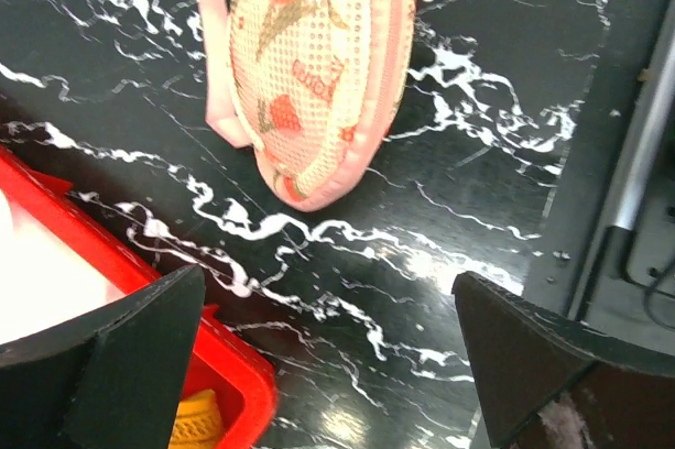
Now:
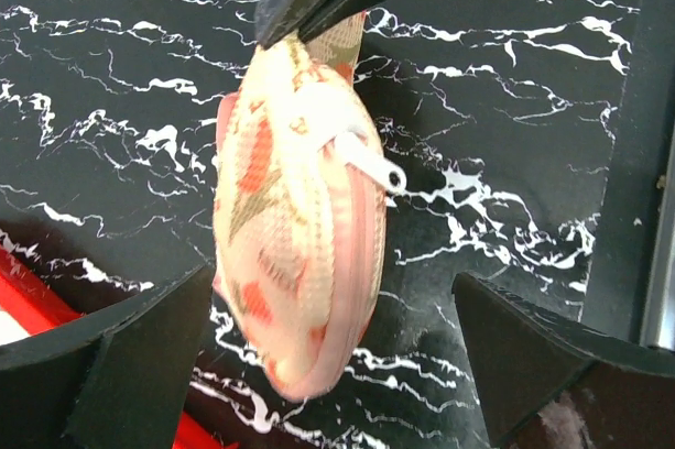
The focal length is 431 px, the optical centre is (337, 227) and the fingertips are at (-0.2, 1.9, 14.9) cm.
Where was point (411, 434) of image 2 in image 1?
[384, 299]
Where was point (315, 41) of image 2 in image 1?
out of view
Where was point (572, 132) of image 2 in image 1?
[567, 16]
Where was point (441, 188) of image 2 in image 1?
[430, 66]
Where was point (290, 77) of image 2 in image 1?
out of view
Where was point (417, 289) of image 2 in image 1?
[400, 166]
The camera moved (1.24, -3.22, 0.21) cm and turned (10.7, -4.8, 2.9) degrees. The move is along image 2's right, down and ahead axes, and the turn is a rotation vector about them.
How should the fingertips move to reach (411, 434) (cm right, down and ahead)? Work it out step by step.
In image 1: (384, 299)
Lens distortion: small
Corrected for the turn = (384, 299) rotated by (-10.7, 4.8, -2.9) degrees = (430, 383)
Disparity in y = 383 − 434 = -51 px
Pixels from centre = 383 − 227 = 156 px
Depth = (focal length × move down − pixels from centre × move ahead) / disparity = (431 × (-3.22) − 156 × 0.21) / (-51) = (-1387.82 − 32.76) / (-51) = -1420.58 / (-51) = 27.9 cm
Right of the camera ≈ 4.8 cm
Down from the camera ≈ 13.5 cm
From the fingertips = (right, down, depth) − fingertips = (4.8, 13.5, 27.9) − (-0.2, 1.9, 14.9) = (5.0, 11.6, 13.0) cm
Between the fingers? no
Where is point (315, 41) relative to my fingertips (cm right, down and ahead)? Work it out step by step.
In image 1: out of view, so can't triangulate
Depth by eye ≈ 15.3 cm
Right of the camera = (x − centre x) × depth / focal length = (315 − 337) × 15.3 / 431 = -0.8 cm
Down from the camera = (y − centre y) × depth / focal length = (41 − 227) × 15.3 / 431 = -6.6 cm
From the fingertips = (right, down, depth) − fingertips = (-0.8, -6.6, 15.3) − (-0.2, 1.9, 14.9) = (-0.6, -8.5, 0.4) cm
Between the fingers? no
